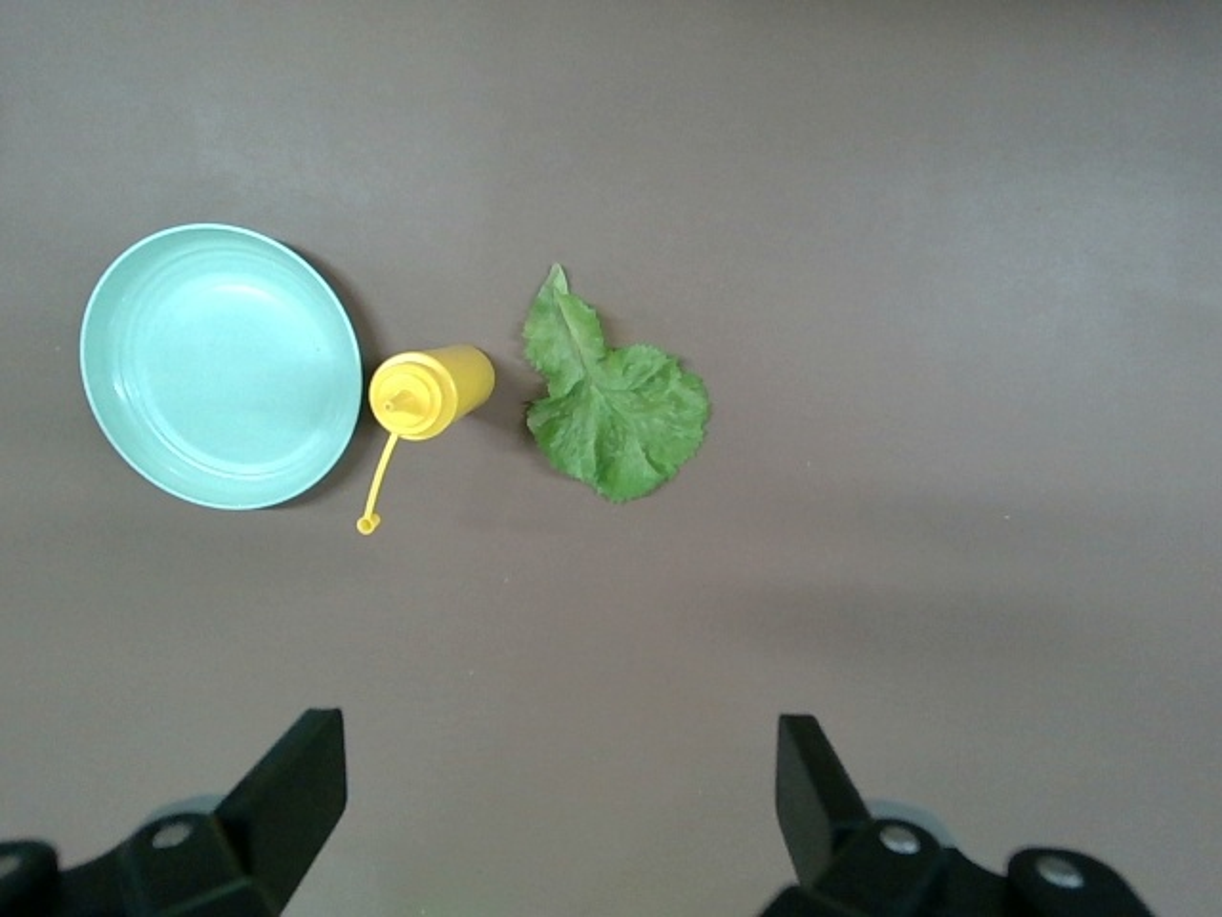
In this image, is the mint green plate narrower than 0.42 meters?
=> Yep.
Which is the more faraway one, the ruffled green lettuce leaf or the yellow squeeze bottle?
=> The ruffled green lettuce leaf.
